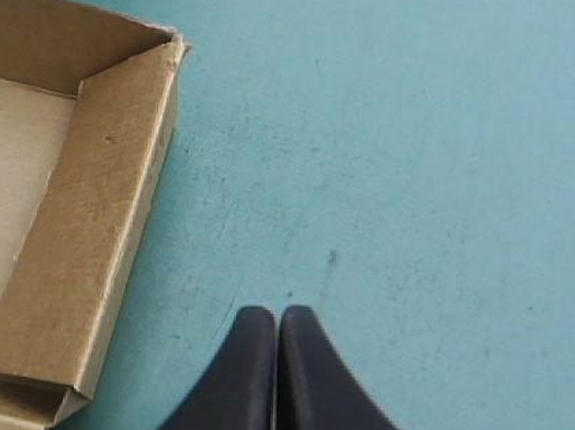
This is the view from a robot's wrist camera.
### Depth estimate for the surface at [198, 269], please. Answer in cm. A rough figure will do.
around 42 cm

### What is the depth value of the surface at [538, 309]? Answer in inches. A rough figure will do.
around 18 in

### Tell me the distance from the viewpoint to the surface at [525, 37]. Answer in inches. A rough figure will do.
around 20 in

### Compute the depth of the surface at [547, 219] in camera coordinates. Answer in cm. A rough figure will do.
around 47 cm

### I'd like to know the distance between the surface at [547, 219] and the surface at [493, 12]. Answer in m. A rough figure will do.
around 0.17 m

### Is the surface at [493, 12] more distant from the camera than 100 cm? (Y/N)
N

